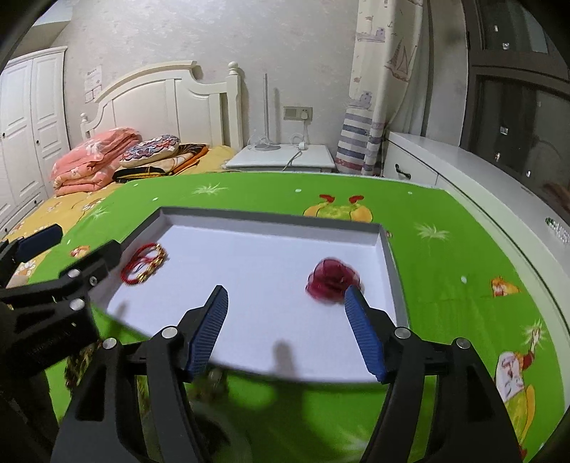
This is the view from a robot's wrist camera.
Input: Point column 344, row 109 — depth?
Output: 114.4 centimetres, roughly.
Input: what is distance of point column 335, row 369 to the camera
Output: Point column 335, row 369 sits about 13.7 centimetres away.
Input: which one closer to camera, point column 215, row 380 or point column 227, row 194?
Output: Should be point column 215, row 380.
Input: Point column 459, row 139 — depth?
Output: 71.3 centimetres, roughly.
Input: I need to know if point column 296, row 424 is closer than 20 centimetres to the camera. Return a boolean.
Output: true
